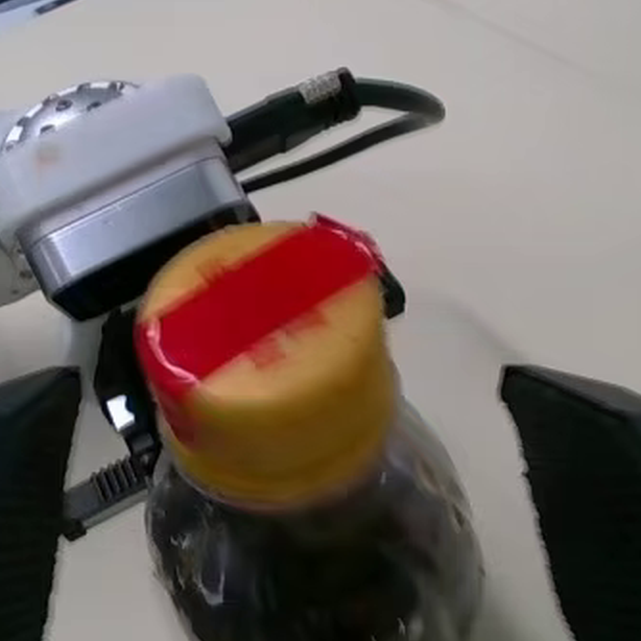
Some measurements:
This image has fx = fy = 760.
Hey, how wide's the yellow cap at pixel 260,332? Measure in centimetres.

2.6 cm

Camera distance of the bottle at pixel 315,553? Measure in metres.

0.101 m

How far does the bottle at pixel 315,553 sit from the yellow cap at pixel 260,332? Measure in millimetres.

36 mm

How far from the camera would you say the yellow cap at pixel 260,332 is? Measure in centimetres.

8.3 cm

